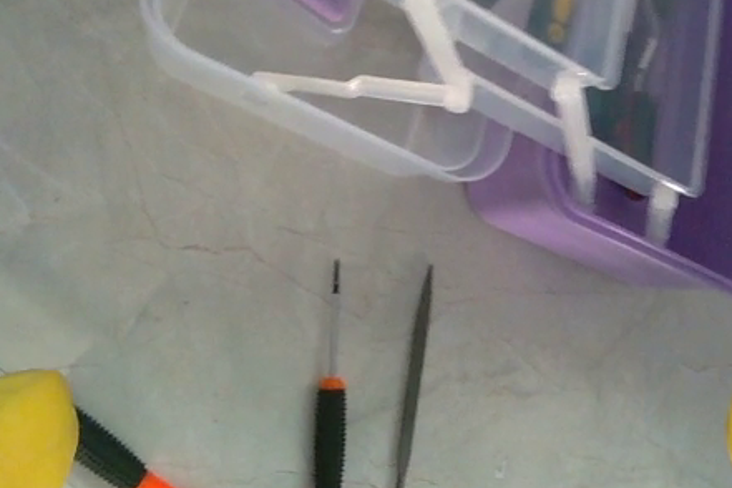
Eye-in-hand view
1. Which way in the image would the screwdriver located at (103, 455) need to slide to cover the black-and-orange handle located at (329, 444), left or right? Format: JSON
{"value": "right"}
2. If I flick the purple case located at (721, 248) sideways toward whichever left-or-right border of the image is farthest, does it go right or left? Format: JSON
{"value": "left"}
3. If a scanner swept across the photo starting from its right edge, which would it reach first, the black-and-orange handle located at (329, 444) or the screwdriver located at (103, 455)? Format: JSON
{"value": "the black-and-orange handle"}
